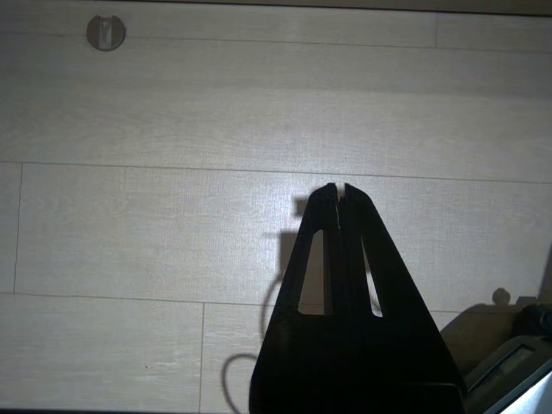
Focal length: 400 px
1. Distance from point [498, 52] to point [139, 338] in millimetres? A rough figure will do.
About 690 mm.
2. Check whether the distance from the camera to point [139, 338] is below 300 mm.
No.
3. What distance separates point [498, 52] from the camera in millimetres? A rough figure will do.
About 574 mm.
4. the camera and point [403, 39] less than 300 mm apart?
No.
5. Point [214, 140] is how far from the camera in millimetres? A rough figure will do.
About 603 mm.
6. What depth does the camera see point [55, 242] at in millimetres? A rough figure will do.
About 615 mm.
